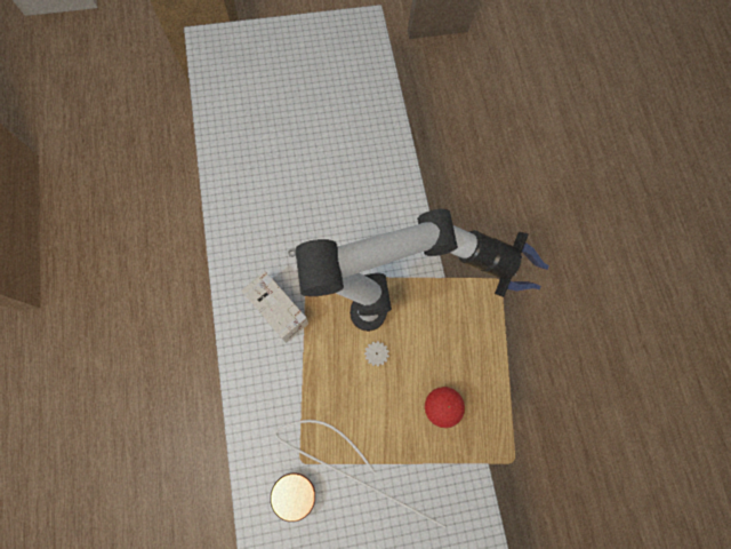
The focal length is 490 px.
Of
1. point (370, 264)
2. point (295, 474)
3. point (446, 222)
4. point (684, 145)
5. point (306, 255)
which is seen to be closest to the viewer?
point (306, 255)

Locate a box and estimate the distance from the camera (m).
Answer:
(275, 307), 0.964 m

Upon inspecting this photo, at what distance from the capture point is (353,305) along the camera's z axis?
1.01m

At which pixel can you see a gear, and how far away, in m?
[375,357], 1.007 m

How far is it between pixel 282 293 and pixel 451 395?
0.38m

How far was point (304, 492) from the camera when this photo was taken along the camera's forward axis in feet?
2.98

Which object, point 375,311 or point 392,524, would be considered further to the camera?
point 392,524

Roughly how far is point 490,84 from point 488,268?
138.6cm

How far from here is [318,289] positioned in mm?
653

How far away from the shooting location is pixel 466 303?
1058 millimetres

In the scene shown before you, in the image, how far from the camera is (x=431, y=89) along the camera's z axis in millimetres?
1977

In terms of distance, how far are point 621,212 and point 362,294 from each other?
58.55 inches

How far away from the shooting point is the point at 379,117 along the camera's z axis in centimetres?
117.3

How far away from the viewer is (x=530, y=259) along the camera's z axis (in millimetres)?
938

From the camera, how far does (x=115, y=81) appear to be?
6.305 ft

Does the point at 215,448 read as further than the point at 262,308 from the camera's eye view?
Yes

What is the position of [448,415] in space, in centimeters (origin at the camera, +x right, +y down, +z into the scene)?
(15.6, 26.5, 92.4)

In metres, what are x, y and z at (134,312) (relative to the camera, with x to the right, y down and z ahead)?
(-0.791, 0.131, 1.680)

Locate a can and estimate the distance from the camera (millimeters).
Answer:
(292,496), 906 millimeters

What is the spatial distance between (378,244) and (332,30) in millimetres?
774
